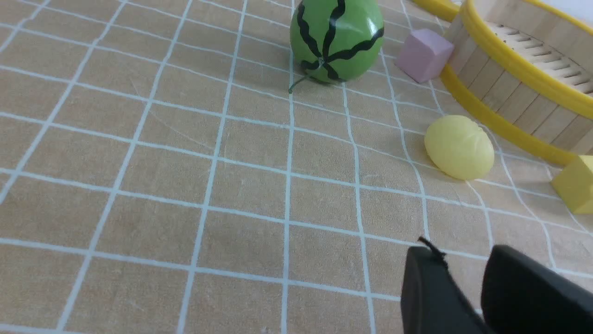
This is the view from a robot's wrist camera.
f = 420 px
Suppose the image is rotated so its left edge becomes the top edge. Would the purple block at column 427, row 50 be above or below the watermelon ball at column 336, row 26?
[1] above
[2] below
[2]
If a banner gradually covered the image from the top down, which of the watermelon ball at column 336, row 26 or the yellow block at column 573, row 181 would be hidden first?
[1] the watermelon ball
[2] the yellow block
[1]
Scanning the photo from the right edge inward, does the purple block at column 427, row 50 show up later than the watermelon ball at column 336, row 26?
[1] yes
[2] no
[2]
